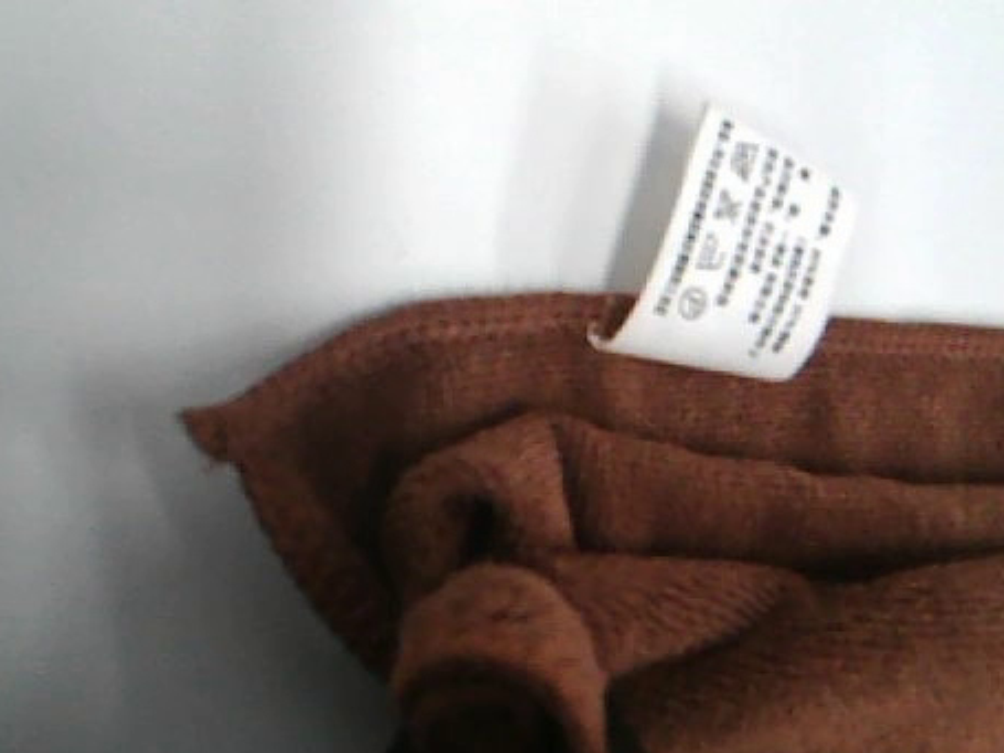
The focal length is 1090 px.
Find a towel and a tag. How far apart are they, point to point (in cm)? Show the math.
Towel: at (863, 665), depth ≈ 13.6 cm
Tag: at (724, 235), depth ≈ 12.1 cm
Offset across the image ≈ 5.4 cm
Depth offset = 13.6 - 12.1 = 1.5 cm
Distance = √(offset across the image² + depth offset²) = √(5.4² + 1.5²) = 5.6 cm
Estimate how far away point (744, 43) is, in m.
0.139
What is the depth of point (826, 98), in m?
0.146
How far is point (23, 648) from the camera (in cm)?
10.8
